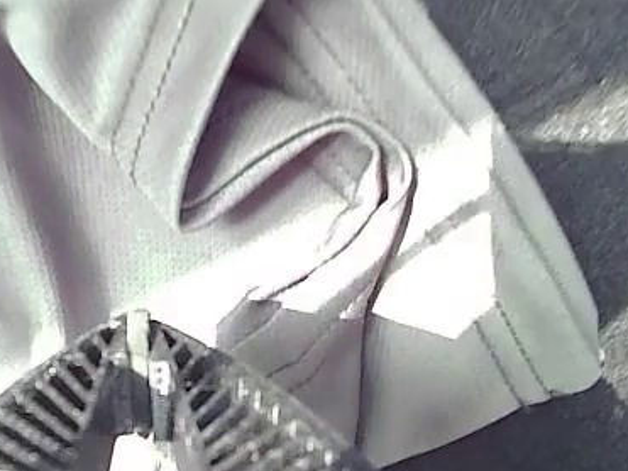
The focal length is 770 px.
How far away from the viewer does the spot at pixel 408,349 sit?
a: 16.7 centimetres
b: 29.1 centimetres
a
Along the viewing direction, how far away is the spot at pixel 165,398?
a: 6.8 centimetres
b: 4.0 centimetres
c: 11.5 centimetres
c
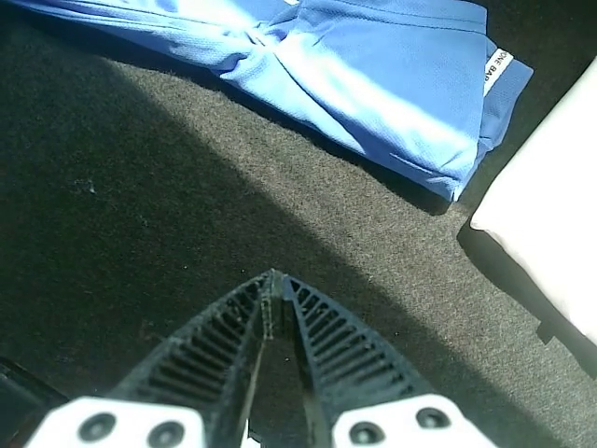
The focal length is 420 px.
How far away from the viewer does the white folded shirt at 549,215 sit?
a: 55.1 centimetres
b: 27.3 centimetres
b
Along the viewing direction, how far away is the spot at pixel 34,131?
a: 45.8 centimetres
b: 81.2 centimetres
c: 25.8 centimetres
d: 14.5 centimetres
c
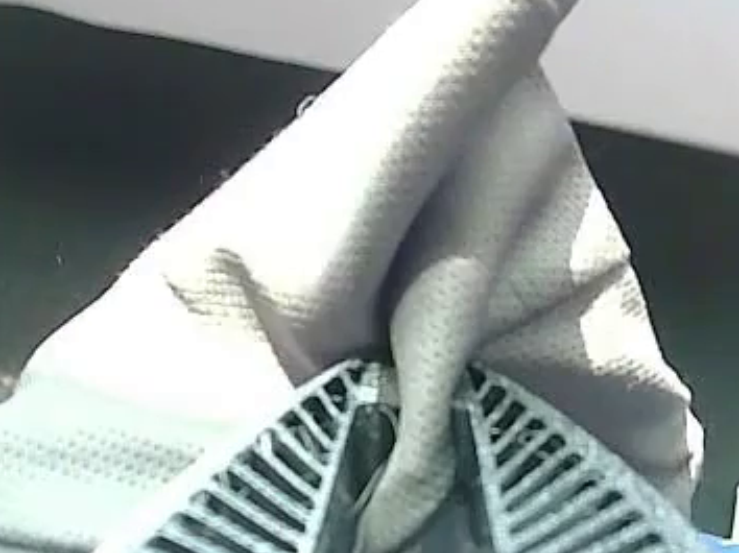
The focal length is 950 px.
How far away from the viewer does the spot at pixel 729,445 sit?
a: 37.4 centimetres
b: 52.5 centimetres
a
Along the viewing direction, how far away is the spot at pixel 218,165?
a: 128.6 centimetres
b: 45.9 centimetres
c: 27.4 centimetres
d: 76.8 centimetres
b
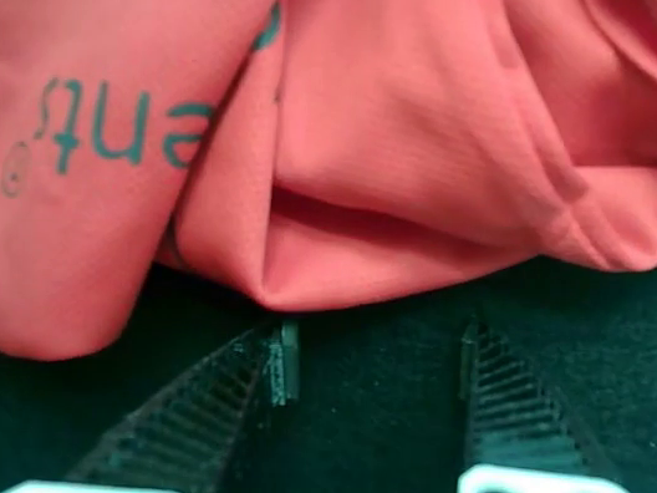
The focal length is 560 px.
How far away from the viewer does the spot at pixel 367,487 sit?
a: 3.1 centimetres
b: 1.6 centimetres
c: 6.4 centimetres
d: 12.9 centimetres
d
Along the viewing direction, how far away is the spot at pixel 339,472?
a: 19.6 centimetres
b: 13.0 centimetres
b
